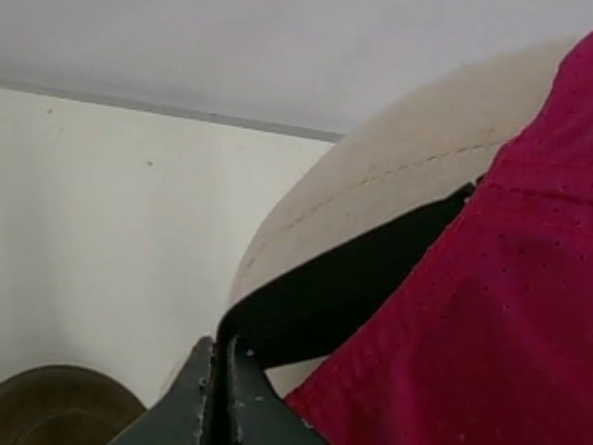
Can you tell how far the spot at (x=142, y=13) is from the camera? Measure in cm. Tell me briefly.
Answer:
In camera coordinates, the spot at (x=142, y=13) has a depth of 51.0 centimeters.
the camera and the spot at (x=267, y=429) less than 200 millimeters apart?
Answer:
yes
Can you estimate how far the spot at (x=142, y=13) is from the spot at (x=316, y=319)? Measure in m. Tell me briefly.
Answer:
Measured point to point, the spot at (x=316, y=319) and the spot at (x=142, y=13) are 0.417 meters apart.
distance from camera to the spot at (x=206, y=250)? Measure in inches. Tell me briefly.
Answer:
Seen from the camera, the spot at (x=206, y=250) lies at a depth of 23.4 inches.
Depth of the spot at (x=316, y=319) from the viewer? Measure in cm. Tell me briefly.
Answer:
The spot at (x=316, y=319) has a depth from the camera of 14.4 centimeters.
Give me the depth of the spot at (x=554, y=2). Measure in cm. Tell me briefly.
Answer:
The z-distance from the camera to the spot at (x=554, y=2) is 64.7 centimeters.
